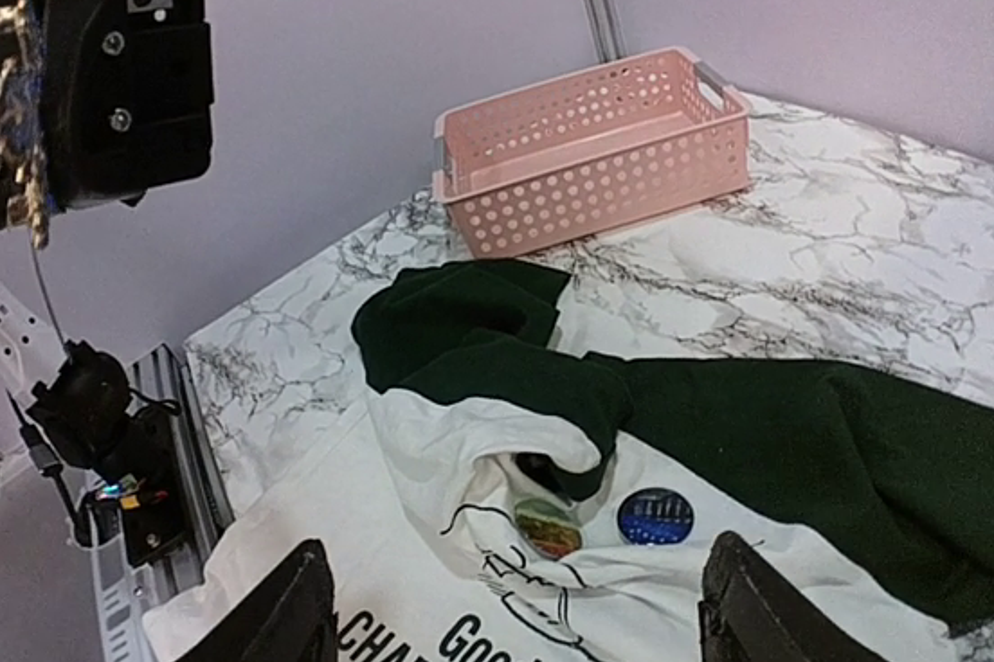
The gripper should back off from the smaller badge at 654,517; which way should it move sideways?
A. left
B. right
A
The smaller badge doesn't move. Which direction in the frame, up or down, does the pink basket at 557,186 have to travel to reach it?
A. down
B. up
A
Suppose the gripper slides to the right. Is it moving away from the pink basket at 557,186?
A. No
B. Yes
A
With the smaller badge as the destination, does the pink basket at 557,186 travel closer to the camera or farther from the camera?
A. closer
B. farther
A
